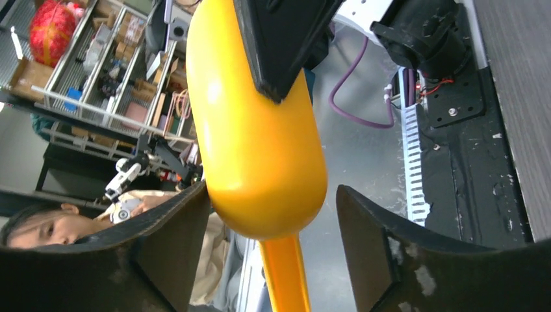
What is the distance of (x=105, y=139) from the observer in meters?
3.574

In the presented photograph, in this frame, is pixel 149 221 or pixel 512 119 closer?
pixel 149 221

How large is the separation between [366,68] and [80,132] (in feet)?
12.709

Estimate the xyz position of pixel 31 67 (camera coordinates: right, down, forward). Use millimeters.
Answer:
(-2712, -990, 3071)

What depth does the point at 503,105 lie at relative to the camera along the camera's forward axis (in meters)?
0.345

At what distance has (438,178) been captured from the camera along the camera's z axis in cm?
37.9

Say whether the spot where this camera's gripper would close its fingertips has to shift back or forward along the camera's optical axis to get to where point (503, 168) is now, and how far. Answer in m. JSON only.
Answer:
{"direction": "forward", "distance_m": 0.174}

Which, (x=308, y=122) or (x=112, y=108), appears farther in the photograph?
(x=112, y=108)

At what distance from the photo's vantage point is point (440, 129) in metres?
0.399

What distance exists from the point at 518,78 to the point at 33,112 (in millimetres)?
4070

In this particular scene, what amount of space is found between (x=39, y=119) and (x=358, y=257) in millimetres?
4177

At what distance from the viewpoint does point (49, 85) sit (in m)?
3.107

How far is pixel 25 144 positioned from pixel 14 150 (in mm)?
109

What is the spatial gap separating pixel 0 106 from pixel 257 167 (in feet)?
13.586

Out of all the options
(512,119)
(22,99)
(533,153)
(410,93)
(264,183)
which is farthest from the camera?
(22,99)

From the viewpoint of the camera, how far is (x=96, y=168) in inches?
140.23

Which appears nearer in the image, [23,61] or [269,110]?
[269,110]

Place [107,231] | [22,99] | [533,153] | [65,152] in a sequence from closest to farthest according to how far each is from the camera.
[107,231]
[533,153]
[22,99]
[65,152]

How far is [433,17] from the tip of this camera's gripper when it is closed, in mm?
309

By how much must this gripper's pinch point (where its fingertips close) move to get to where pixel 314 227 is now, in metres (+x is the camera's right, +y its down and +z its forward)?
(0.078, 0.124, 0.409)

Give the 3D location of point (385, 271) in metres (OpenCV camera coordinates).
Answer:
(0.032, 0.034, 0.083)

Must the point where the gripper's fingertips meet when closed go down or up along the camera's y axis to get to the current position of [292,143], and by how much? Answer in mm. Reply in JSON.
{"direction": "up", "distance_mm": 22}

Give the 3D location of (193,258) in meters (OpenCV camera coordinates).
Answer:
(-0.037, 0.045, 0.123)

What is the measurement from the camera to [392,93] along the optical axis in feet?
1.620

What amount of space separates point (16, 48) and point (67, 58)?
46.0 cm

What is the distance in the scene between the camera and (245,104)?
0.112m

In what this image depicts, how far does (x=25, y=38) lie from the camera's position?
3.148 meters
